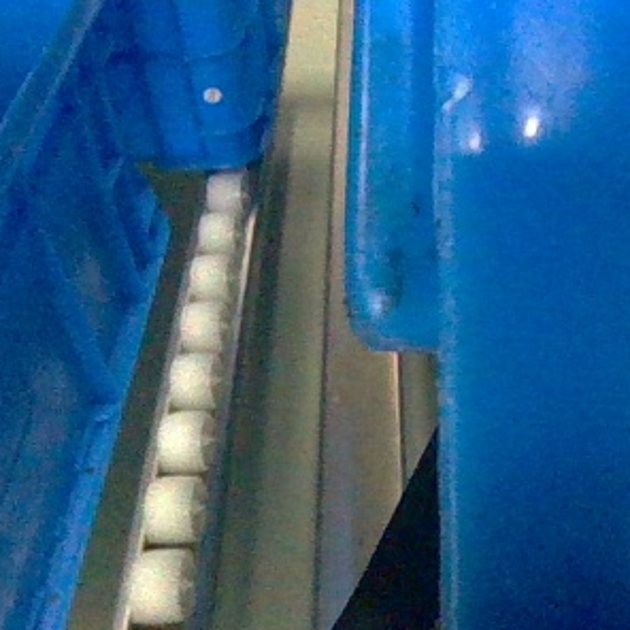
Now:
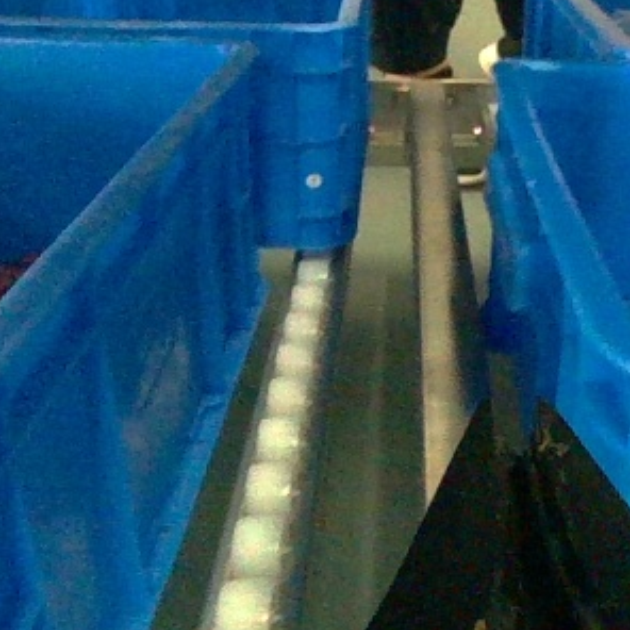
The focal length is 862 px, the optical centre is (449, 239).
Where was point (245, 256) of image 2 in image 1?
[127, 225]
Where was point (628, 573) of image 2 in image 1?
on the gripper
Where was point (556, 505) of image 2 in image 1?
on the gripper
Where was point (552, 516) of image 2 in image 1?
on the gripper
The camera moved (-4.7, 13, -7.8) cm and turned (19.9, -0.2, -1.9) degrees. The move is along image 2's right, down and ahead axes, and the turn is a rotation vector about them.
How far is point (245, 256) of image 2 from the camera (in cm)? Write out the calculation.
Same point in image 1: (127, 225)
Lens distortion: small
Without the rotation = (127, 225) rotated by (-19.9, 0.2, 1.9) degrees = (108, 523)
Parallax in y = 523 - 256 = 267 px
Pixels from centre = 523 - 239 = 284 px
Depth = (focal length * move down - pixels from centre * move ahead) / parallax = (862 * 13 - 284 * (-7.8)) / 267 = (11206 - (-2215.2)) / 267 = 13421.2 / 267 = 50.3 cm
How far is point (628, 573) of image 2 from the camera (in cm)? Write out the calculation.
Same point in image 1: it moves with the camera, so can't triangulate
Estimated depth ≈ 7.3 cm
